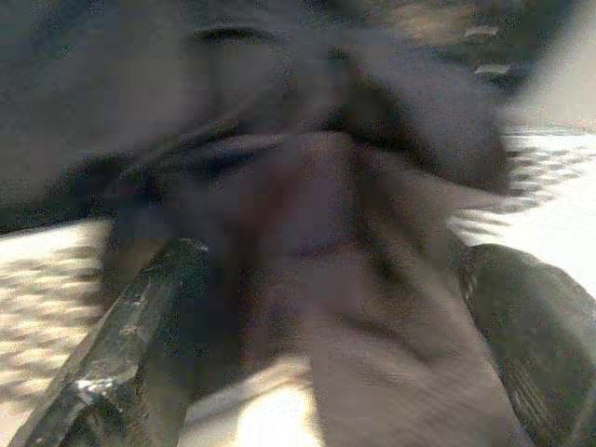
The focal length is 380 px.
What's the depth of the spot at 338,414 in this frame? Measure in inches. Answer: 4.0 in from the camera.
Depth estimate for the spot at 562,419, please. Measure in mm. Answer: 64 mm from the camera.
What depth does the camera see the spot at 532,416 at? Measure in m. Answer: The spot at 532,416 sits about 0.068 m away.
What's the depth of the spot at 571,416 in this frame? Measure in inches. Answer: Estimated at 2.6 in.
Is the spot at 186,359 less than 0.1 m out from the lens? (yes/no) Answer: Yes.
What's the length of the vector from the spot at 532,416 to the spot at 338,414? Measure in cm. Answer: About 4.9 cm, straight-line.
